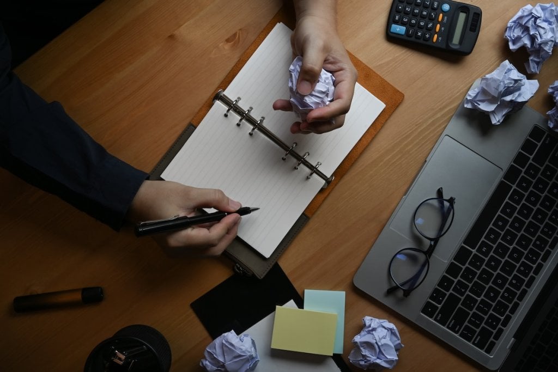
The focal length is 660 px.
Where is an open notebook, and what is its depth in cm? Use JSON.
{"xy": [260, 154], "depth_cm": 79.5}
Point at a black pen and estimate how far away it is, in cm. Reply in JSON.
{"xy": [184, 221], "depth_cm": 72.6}
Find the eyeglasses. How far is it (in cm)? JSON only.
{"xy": [416, 257], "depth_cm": 79.8}
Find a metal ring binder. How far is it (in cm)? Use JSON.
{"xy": [269, 134], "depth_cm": 79.2}
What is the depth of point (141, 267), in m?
0.801
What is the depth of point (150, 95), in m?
0.798
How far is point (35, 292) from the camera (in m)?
0.795
